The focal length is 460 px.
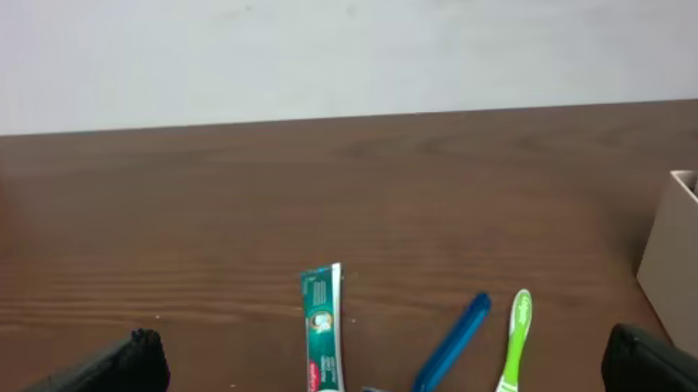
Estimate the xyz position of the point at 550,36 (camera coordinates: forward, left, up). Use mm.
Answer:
(544, -246, 195)

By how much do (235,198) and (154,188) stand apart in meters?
0.10

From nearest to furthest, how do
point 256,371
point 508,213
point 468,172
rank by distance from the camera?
point 256,371 → point 508,213 → point 468,172

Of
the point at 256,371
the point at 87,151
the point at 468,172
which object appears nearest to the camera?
the point at 256,371

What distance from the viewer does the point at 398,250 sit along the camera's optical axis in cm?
38.1

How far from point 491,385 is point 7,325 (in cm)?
34.2

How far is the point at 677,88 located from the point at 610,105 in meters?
0.09

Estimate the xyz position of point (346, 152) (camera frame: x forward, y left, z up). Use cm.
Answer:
(53.4, 0.3, 5.0)

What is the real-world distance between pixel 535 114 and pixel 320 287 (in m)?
0.40

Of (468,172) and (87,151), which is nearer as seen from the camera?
(468,172)

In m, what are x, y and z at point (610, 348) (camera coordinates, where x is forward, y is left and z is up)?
(0.091, -0.053, -0.031)

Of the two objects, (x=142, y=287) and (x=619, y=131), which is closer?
(x=142, y=287)

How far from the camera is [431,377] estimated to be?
10.73 inches

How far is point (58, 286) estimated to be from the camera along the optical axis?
38.2 centimetres

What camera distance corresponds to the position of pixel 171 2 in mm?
543

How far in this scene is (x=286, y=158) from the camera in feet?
1.76

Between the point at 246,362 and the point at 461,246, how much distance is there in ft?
0.62

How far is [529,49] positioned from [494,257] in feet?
1.05

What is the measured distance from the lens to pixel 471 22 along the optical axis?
0.54 meters

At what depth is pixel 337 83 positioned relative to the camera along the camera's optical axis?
0.59 metres

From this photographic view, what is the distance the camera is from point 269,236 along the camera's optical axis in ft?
1.36

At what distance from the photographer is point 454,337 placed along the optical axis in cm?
29.4

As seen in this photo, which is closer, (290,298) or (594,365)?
(594,365)
